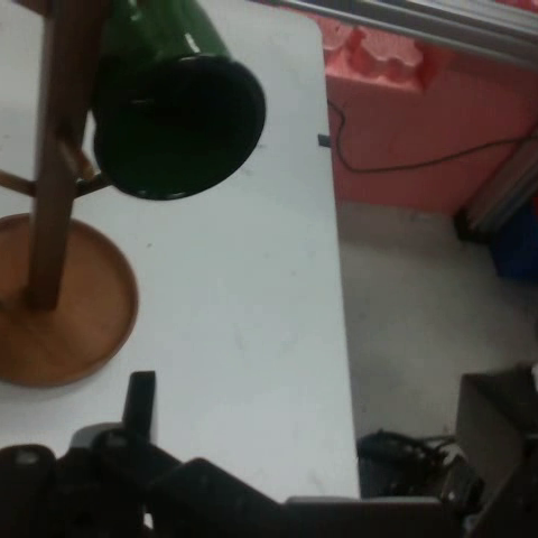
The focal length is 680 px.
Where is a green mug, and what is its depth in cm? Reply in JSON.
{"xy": [174, 111], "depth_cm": 40.6}
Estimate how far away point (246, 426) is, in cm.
52.3
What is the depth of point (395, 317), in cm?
137.3
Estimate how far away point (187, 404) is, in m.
0.522
